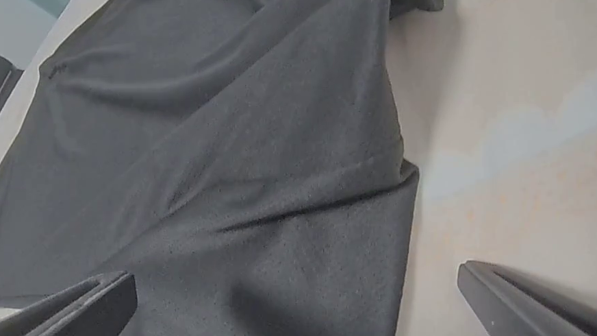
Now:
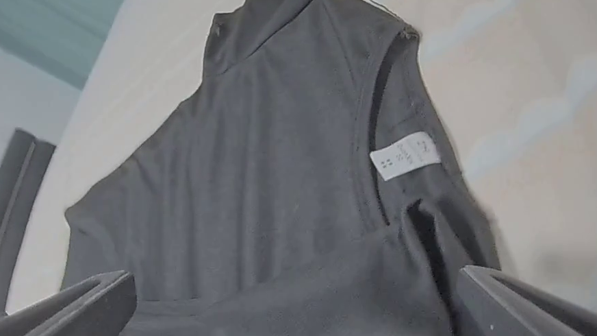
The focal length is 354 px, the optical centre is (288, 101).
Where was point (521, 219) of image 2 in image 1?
[469, 43]
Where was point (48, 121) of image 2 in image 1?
[24, 49]
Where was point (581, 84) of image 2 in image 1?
out of view
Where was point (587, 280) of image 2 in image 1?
[553, 105]
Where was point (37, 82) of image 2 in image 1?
[21, 10]
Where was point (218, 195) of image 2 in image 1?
[155, 62]
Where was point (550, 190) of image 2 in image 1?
[506, 12]
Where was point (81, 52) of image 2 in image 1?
out of view
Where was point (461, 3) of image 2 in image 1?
out of view
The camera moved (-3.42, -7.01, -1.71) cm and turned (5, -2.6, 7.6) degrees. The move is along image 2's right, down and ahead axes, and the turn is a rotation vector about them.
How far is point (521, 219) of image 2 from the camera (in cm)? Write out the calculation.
In image 1: (469, 43)
Lens distortion: too large to triangulate
Depth: about 13.2 cm
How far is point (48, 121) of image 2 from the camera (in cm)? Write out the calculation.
In image 1: (24, 49)
Lens distortion: too large to triangulate
Depth: about 227.2 cm
